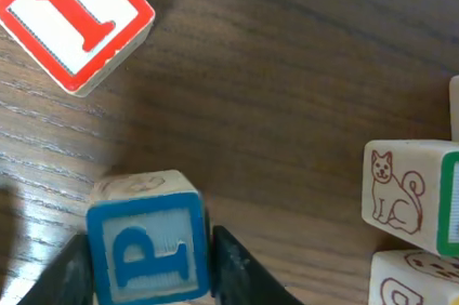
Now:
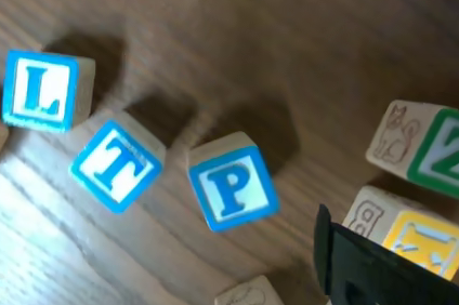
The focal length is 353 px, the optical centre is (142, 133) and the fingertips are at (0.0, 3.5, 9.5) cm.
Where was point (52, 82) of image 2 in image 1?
out of view
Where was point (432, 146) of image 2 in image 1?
[452, 204]
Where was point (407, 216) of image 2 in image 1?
out of view
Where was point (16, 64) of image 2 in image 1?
out of view
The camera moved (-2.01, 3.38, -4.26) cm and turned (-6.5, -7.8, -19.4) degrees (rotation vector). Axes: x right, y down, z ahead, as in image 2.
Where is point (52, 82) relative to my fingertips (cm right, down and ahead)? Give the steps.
In image 1: out of view, so can't triangulate
Estimated depth ≈ 14.0 cm
Right of the camera = (x - centre x) · depth / focal length = (52 - 142) · 14.0 / 353 = -3.6 cm
Down from the camera = (y - centre y) · depth / focal length = (82 - 133) · 14.0 / 353 = -2.0 cm
From the fingertips = (right, down, depth) - fingertips = (-3.6, -2.0, 14.0) - (0.0, 3.5, 9.5) = (-3.6, -5.5, 4.5) cm
Is that point where the fingertips would close? no
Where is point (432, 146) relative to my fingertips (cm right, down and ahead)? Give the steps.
In image 1: (452, 204)
Lens distortion: small
With the camera's turn undone = (452, 204) rotated by (6.5, 7.8, 19.4) degrees = (493, 287)
Disparity in y = 287 - 146 = 141 px
Pixels from centre = 287 - 133 = 154 px
Depth = (focal length · move down - pixels from centre · move ahead) / disparity = (353 · 3.38 - 154 · (-4.26)) / 141 = (1193.14 - (-656.04)) / 141 = 1849.18 / 141 = 13.1 cm
Right of the camera = (x - centre x) · depth / focal length = (432 - 142) · 13.1 / 353 = 10.8 cm
Down from the camera = (y - centre y) · depth / focal length = (146 - 133) · 13.1 / 353 = 0.5 cm
From the fingertips = (right, down, depth) - fingertips = (10.8, 0.5, 13.1) - (0.0, 3.5, 9.5) = (10.8, -3.0, 3.6) cm
Is that point where the fingertips would close? no
